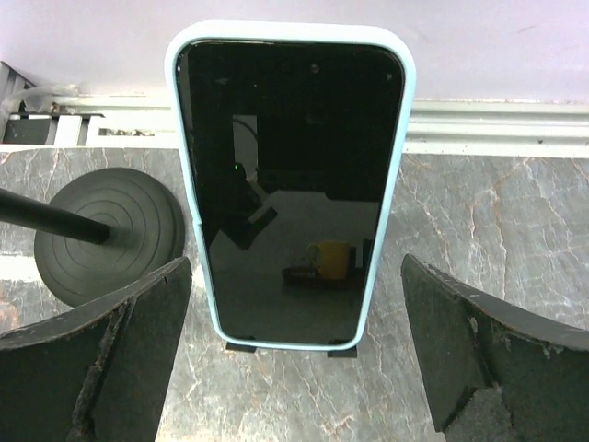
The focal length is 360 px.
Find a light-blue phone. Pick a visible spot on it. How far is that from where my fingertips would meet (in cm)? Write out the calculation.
Where the fingertips would meet: at (295, 267), depth ≈ 14.9 cm
Light-blue phone: at (290, 184), depth ≈ 12.9 cm
Forward = object depth - fingertip depth = 12.9 - 14.9 = -2.0 cm
Right of the fingertips ≈ -0.2 cm
Down from the fingertips ≈ -3.2 cm
Total distance = sqrt(forward^2 + right^2 + down^2) = sqrt((-2.0)^2 + (-0.2)^2 + (-3.2)^2) = 3.8 cm
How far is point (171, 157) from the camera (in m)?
0.296
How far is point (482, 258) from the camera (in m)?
0.267
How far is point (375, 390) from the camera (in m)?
0.250
